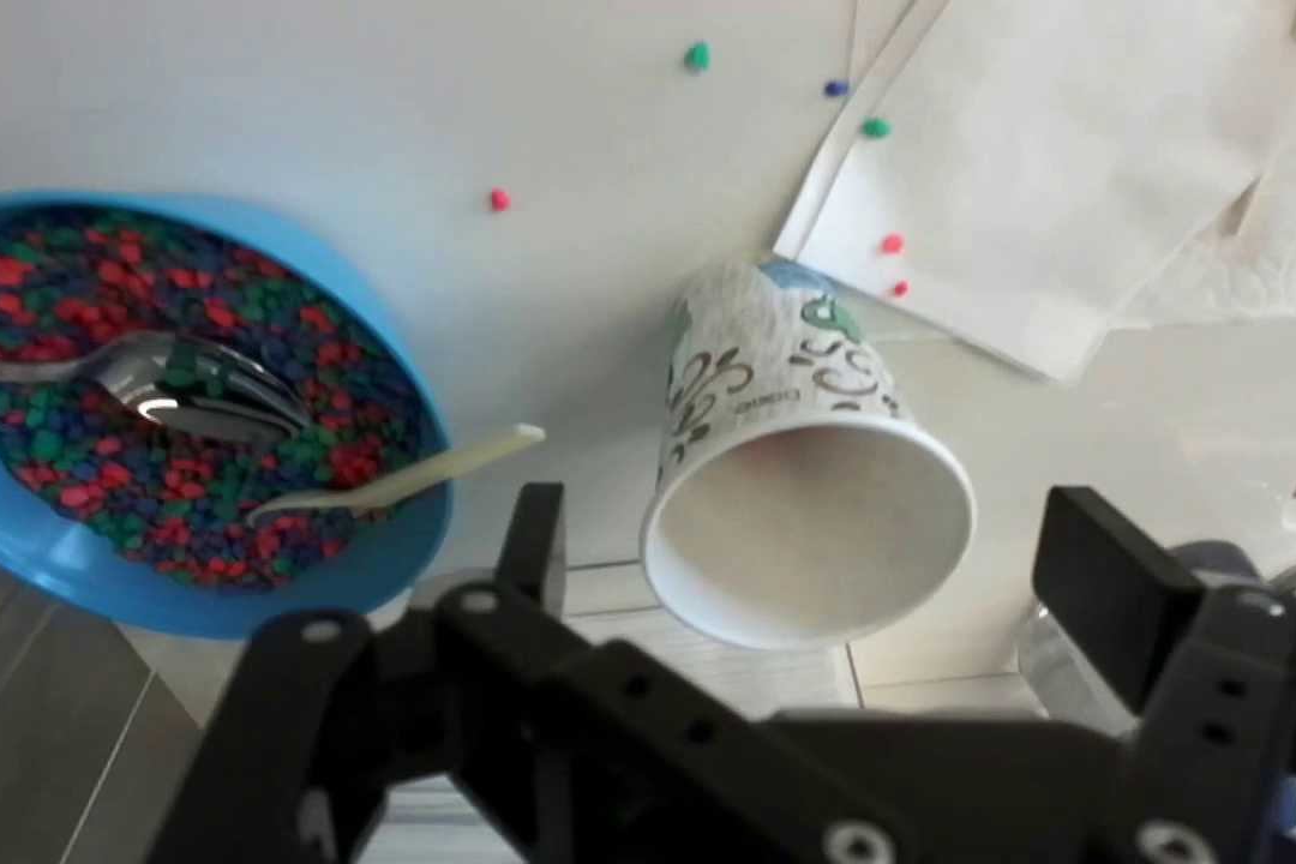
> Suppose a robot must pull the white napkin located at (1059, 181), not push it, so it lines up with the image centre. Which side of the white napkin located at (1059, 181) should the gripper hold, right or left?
Left
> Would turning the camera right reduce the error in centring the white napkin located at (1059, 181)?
Yes
